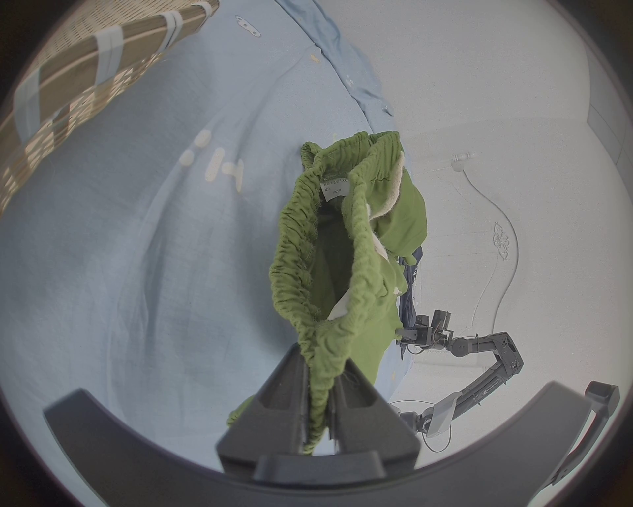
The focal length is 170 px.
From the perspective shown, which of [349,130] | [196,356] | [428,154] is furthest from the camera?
[428,154]

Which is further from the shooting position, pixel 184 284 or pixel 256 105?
pixel 256 105

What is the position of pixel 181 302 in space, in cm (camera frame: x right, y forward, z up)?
(-7.8, 8.0, -2.8)

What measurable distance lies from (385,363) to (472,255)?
82.0 cm

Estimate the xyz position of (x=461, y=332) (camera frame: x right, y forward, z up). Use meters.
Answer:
(0.756, 0.677, -0.411)

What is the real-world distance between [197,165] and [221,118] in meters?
0.049

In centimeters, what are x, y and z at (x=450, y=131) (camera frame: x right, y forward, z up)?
(123.2, 110.1, 111.9)

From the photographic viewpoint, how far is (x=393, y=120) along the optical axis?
1.983 feet

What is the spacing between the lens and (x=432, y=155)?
114.8cm

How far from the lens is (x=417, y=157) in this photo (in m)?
1.236

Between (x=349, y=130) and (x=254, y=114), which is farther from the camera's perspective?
(x=349, y=130)

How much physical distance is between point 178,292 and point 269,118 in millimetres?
172

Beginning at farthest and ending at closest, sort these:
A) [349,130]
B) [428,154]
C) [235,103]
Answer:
[428,154] > [349,130] > [235,103]

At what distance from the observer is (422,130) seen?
1264 mm

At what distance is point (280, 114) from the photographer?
15.5cm

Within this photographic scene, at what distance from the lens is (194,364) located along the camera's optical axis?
7.9 cm

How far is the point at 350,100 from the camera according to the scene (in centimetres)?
36.9

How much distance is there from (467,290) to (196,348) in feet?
3.614

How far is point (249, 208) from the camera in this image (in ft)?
0.404

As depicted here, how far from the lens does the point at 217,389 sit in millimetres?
86

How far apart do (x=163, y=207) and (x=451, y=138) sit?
190.0cm

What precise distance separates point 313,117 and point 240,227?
8.20 inches

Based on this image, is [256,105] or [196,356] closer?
[196,356]
